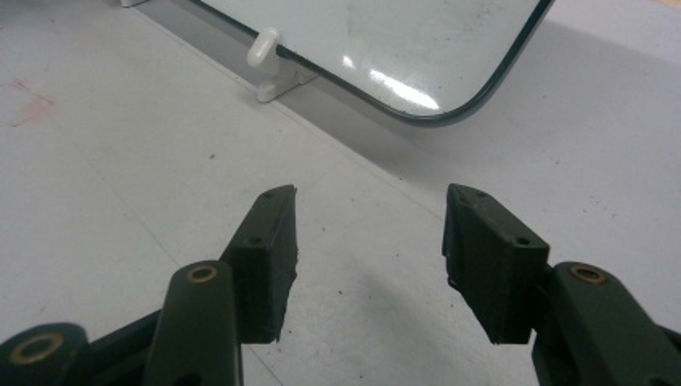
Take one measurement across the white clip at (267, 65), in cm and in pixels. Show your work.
Real size ≈ 3.3 cm
Edges: (251, 47), (288, 89)
Size in pixels = √((288 - 251)² + (89 - 47)²) = 56 px
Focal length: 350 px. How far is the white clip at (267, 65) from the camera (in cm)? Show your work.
Depth = focal length · real size / size in pixels = 350 · 3.3 / 56 = 20.6 cm
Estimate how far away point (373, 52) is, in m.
0.162
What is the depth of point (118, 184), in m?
0.168
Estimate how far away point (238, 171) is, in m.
0.174
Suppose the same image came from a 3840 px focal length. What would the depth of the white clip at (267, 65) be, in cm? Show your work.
Depth = focal length · real size / size in pixels = 3840 · 3.3 / 56 = 226.3 cm
